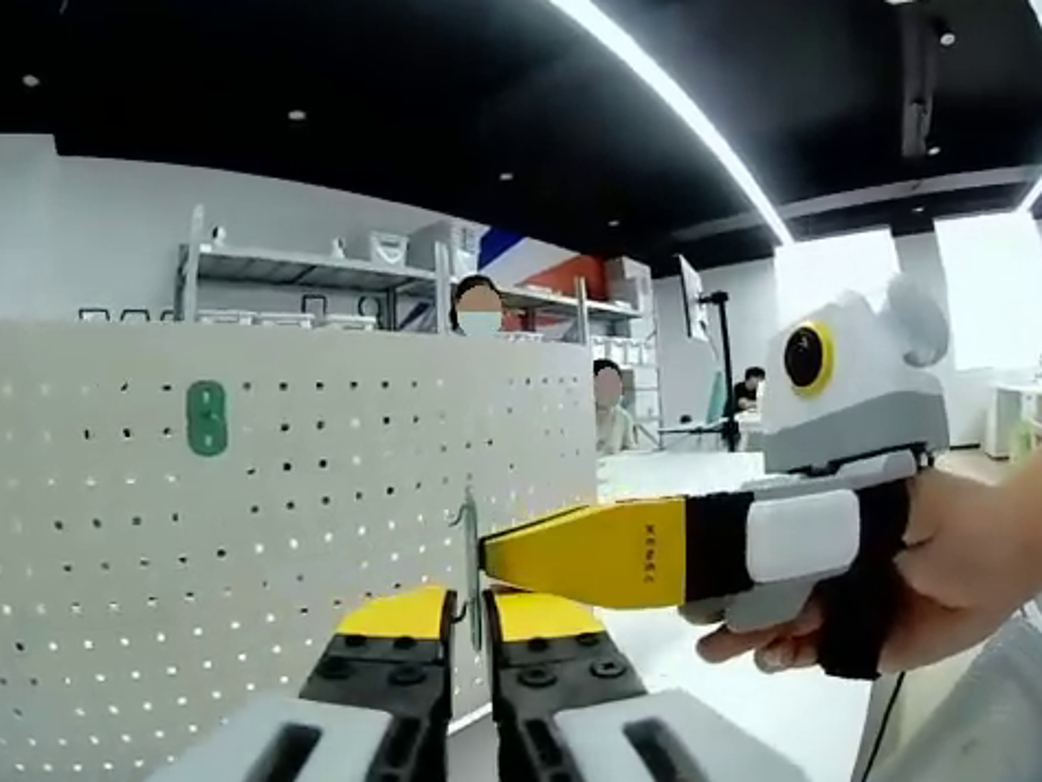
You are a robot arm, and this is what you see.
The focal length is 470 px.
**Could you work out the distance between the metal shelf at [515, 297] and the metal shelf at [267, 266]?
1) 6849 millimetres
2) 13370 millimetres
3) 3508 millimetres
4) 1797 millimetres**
4) 1797 millimetres

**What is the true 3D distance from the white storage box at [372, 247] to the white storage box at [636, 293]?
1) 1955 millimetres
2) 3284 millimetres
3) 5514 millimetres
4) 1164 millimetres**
2) 3284 millimetres

